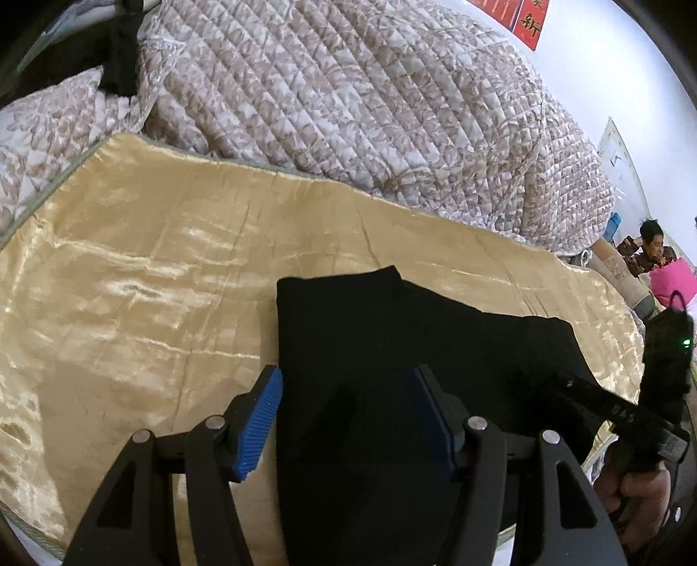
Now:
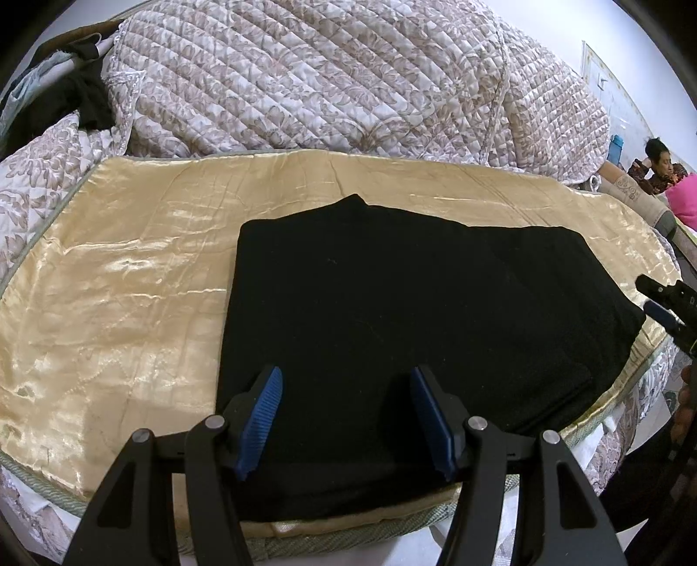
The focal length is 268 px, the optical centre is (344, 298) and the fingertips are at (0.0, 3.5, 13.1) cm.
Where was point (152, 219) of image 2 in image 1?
[165, 232]
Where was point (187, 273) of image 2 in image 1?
[210, 323]
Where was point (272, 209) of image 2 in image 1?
[299, 254]
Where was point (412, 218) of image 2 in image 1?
[439, 302]
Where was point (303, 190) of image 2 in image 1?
[332, 237]
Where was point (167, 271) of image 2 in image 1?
[184, 311]
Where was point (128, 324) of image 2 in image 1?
[145, 382]
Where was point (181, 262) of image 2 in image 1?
[200, 303]
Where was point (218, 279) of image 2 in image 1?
[249, 341]
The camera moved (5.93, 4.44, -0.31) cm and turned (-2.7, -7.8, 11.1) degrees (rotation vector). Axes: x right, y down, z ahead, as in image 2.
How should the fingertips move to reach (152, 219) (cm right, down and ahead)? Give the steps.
In image 1: (165, 232)
Lens distortion: too large to triangulate
Depth ≈ 23.0 cm
Right of the camera ≈ -21.0 cm
Down from the camera ≈ -8.7 cm
From the fingertips = (right, down, depth) - fingertips = (-21.0, -8.7, 23.0) - (0.0, 3.5, 13.1) = (-21.0, -12.2, 9.9) cm
Between the fingers? no
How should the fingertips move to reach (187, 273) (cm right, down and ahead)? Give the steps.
In image 1: (210, 323)
Lens distortion: too large to triangulate
Depth ≈ 18.6 cm
Right of the camera ≈ -12.4 cm
Down from the camera ≈ -2.0 cm
From the fingertips = (right, down, depth) - fingertips = (-12.4, -2.0, 18.6) - (0.0, 3.5, 13.1) = (-12.4, -5.5, 5.5) cm
Between the fingers? no
